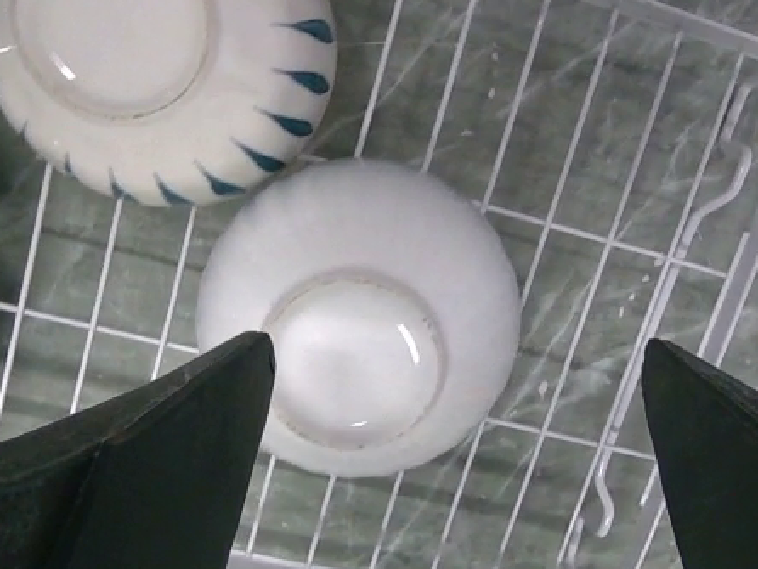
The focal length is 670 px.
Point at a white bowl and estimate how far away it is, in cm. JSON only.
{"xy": [379, 281], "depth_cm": 19.8}
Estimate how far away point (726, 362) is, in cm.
32.7
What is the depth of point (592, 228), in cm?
31.0
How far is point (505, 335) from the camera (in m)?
0.226
